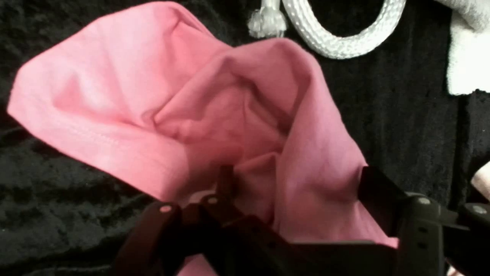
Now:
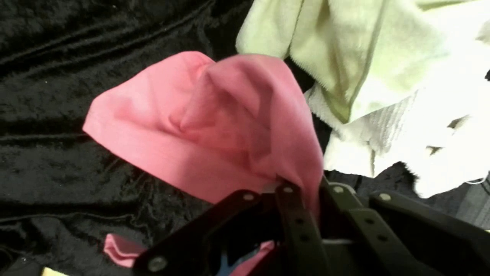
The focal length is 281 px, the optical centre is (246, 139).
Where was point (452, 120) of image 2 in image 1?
out of view
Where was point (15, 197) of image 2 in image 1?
out of view
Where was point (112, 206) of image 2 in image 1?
[102, 247]
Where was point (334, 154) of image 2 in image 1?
[467, 64]
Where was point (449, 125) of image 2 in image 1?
out of view
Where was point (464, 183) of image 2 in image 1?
out of view
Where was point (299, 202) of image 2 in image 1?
on the gripper
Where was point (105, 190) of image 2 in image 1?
[82, 221]
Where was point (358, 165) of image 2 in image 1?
out of view
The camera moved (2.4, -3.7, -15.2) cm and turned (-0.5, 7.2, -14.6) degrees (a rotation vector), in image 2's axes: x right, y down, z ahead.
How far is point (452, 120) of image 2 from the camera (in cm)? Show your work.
Same point in image 1: out of view, so can't triangulate
Depth by eye ≈ 36.2 cm
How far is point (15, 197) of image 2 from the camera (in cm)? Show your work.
Same point in image 1: out of view, so can't triangulate
Depth by eye ≈ 29.1 cm
